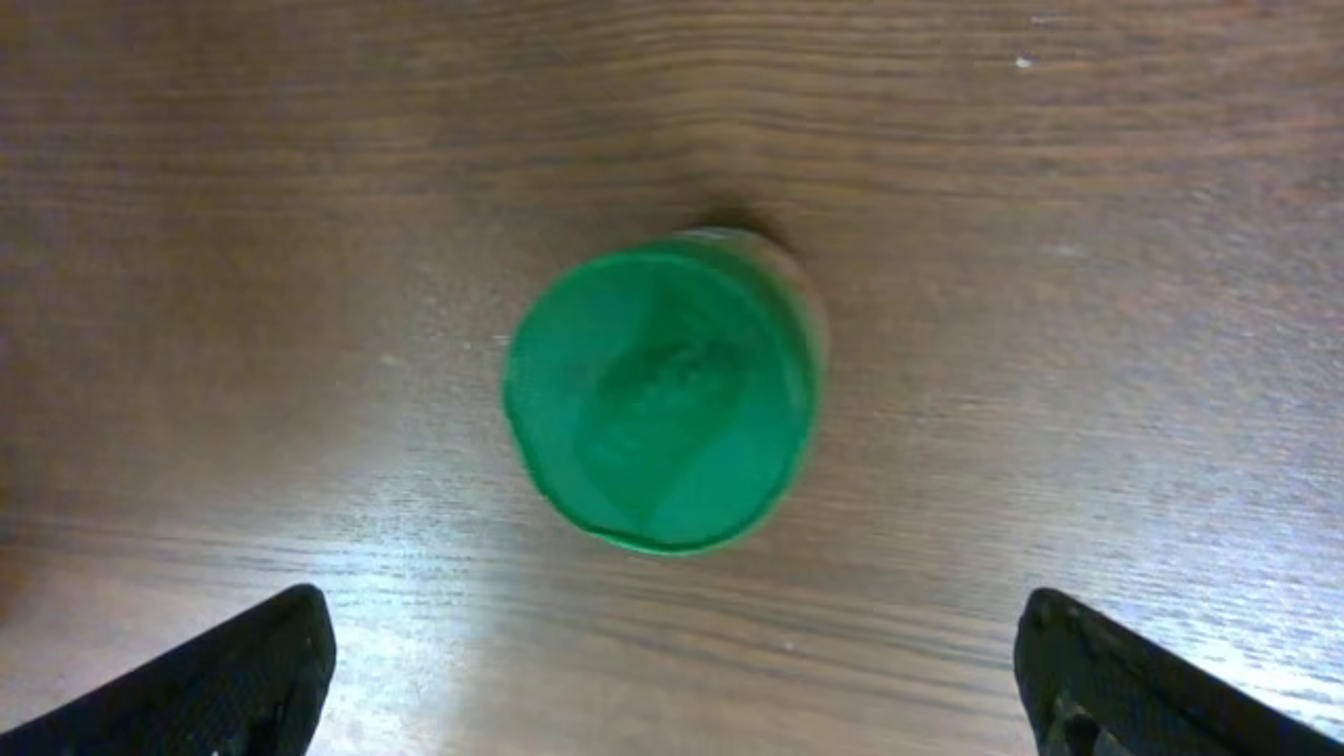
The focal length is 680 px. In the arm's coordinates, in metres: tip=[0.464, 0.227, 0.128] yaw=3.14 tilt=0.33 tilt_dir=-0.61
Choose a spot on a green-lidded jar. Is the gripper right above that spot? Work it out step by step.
Green-lidded jar: at (664, 370)
Where the gripper would land: (727, 495)
Offset right in the image ≈ -0.013 m
Offset up in the image ≈ 0.025 m
Image right, in the arm's axes = (cos(yaw), sin(yaw)) = (cos(3.14), sin(3.14)) = (-1.000, 0.002)
Image up, in the arm's axes = (-sin(yaw), cos(yaw)) = (-0.002, -1.000)
Move = offset right · image right + offset up · image up = -0.013 · (-1.000, 0.002) + 0.025 · (-0.002, -1.000) = (0.013, -0.025) m
Target = tip + move = (0.464, 0.227) + (0.013, -0.025) = (0.477, 0.202) m
Distance to move = √(0.013² + (-0.025)²) = 0.028 m
Lined up (within 0.02 m)? 0.028 ≥ 0.02, so no
